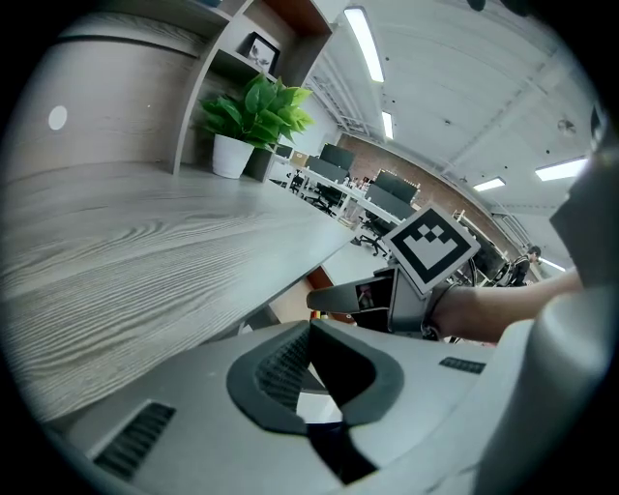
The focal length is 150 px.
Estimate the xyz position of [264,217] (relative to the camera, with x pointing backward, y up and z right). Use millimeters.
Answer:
(-230, 43, -71)

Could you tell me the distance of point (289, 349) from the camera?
0.239 feet

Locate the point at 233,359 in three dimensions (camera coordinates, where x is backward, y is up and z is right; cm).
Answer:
(-5.2, -5.2, -3.4)

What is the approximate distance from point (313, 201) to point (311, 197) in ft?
0.467

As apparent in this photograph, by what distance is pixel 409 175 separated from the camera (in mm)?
3643

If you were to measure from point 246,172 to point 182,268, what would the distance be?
471mm

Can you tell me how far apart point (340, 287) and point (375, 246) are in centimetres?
285.9

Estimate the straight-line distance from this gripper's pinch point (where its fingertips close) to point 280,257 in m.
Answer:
0.076

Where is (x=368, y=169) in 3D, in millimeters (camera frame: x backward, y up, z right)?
(-4185, 2362, 1900)

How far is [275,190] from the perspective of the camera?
0.407 meters

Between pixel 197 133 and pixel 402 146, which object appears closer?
pixel 197 133

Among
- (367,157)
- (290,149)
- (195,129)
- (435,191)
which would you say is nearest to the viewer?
(195,129)

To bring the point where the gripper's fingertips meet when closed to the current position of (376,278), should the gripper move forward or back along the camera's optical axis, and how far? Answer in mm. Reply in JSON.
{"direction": "forward", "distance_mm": 34}

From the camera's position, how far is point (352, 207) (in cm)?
245.4

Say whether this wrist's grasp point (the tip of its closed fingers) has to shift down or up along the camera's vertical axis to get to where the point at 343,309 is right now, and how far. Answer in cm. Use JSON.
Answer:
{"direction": "down", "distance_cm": 2.6}

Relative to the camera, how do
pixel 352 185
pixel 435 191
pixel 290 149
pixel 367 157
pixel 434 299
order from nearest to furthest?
1. pixel 434 299
2. pixel 352 185
3. pixel 290 149
4. pixel 435 191
5. pixel 367 157

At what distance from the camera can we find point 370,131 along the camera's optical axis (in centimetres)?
357.9

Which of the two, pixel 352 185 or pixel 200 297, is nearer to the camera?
pixel 200 297

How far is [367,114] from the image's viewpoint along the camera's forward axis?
2.866m

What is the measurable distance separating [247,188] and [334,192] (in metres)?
2.719

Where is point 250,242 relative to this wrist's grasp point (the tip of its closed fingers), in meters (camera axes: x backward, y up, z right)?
(-0.052, 0.055, -0.074)

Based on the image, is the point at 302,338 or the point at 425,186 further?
the point at 425,186

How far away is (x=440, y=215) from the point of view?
0.111m

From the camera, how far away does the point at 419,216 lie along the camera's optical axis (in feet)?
0.408

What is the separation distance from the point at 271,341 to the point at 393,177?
2.459m

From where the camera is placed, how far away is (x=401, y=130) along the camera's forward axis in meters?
2.768

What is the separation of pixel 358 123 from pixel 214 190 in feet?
16.452
